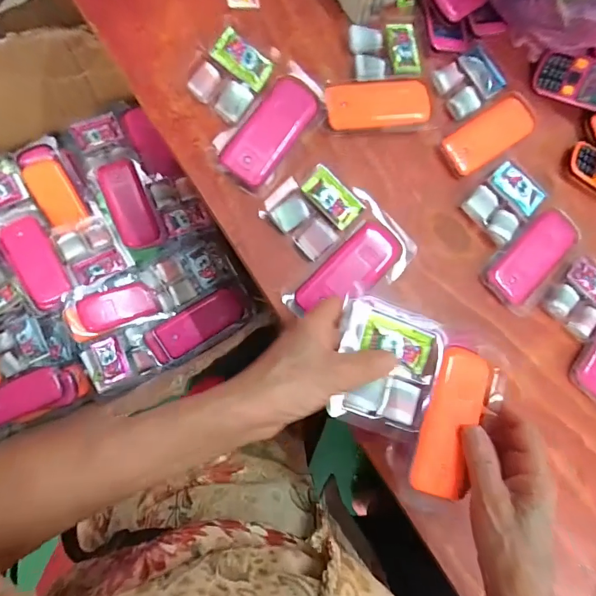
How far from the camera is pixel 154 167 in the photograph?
1.634ft

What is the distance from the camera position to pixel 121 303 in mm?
471

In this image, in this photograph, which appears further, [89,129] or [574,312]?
[89,129]

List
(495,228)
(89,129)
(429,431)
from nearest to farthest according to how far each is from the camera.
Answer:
(429,431)
(495,228)
(89,129)

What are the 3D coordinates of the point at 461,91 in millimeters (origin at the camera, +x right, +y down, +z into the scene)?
(171, -216, 398)

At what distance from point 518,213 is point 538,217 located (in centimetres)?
2.2

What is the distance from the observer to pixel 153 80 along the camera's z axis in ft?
1.14

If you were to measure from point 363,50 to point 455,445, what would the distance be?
0.38m

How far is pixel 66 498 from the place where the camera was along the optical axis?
206mm

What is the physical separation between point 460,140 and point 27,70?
487 mm

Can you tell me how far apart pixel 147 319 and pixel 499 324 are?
40.4 cm

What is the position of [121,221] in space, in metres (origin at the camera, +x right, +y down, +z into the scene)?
(-0.220, -0.095, 0.473)

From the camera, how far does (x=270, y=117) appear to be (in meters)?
0.34

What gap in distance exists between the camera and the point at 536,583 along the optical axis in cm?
22.7

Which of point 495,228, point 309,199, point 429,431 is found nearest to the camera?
point 429,431

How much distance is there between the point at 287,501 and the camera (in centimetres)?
37.2

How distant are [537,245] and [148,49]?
41.9 cm

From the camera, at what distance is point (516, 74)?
0.43 meters

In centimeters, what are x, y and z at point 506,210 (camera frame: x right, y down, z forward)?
(21.1, -8.8, 38.5)

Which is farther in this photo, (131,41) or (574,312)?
(574,312)

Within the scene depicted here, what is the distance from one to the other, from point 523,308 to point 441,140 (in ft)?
0.62

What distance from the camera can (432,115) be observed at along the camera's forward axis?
0.39 metres

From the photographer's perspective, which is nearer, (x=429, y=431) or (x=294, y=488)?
(x=429, y=431)
